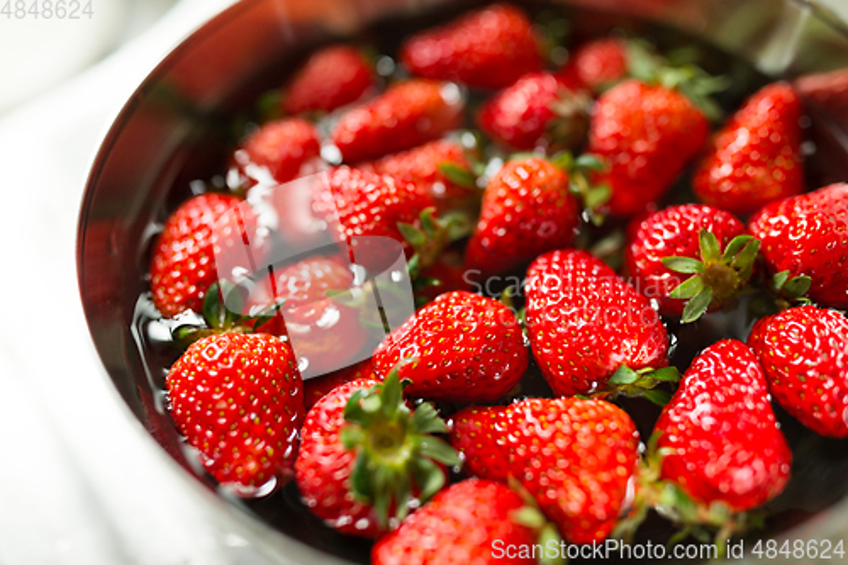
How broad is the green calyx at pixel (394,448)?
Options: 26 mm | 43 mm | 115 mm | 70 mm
26 mm
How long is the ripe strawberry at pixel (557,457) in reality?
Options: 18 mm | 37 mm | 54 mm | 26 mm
37 mm
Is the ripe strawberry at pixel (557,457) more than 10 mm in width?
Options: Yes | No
Yes
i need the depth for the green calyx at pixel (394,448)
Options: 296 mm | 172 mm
172 mm
